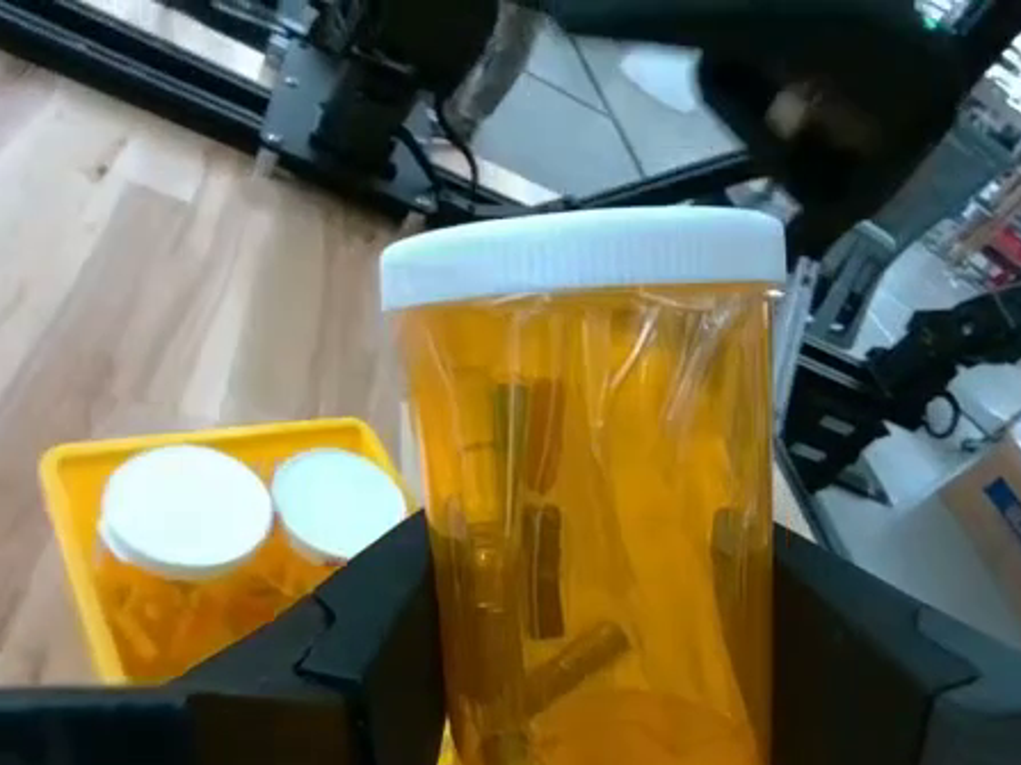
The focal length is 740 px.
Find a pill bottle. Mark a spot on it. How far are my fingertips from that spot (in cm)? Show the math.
Where the fingertips would meet: pixel (603, 547), depth ≈ 11.0 cm
Pill bottle: pixel (588, 503), depth ≈ 7.6 cm
Forward = object depth - fingertip depth = 7.6 - 11.0 = -3.4 cm
Right of the fingertips ≈ -0.5 cm
Down from the fingertips ≈ -1.0 cm
Total distance = sqrt(forward^2 + right^2 + down^2) = sqrt((-3.4)^2 + (-0.5)^2 + (-1.0)^2) = 3.6 cm
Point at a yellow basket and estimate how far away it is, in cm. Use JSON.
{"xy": [74, 492], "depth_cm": 21.1}
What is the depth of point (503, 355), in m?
0.076
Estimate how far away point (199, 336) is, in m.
0.362
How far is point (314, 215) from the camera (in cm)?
49.3
